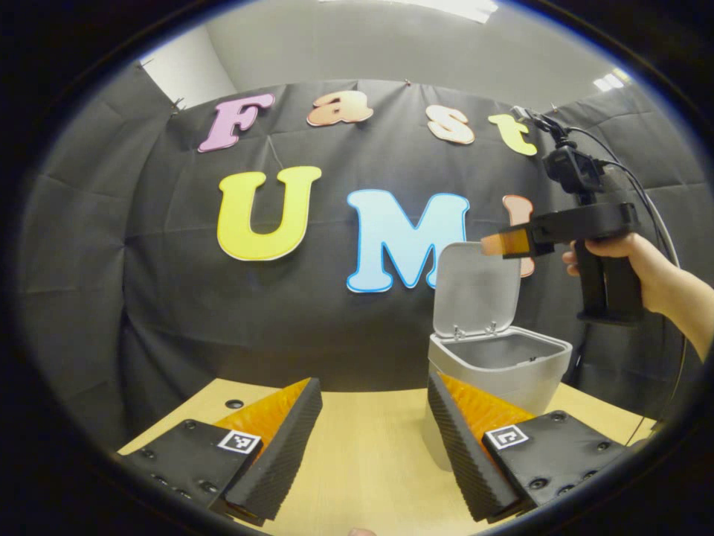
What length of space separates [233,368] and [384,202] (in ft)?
2.591

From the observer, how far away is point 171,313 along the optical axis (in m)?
0.648

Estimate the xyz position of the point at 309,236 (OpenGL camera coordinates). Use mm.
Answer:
(-144, 107, -698)

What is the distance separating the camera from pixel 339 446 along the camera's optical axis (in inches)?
15.59

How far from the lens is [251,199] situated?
0.685m

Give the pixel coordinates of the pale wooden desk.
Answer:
(371, 461)

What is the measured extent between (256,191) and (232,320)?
1.557ft

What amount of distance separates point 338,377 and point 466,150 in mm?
1048

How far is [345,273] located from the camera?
0.697 meters

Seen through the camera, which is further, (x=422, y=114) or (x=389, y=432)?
(x=422, y=114)

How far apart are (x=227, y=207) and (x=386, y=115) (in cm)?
70.9

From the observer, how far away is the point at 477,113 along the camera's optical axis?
0.788 metres

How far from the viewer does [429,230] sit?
0.712 meters

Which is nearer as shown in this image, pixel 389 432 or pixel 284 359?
pixel 389 432

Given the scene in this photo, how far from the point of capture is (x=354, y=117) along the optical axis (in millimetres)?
755

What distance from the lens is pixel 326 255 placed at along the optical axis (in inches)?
27.45

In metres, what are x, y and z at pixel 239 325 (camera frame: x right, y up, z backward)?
(-0.371, -0.204, -0.666)

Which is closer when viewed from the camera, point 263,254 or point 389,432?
point 389,432
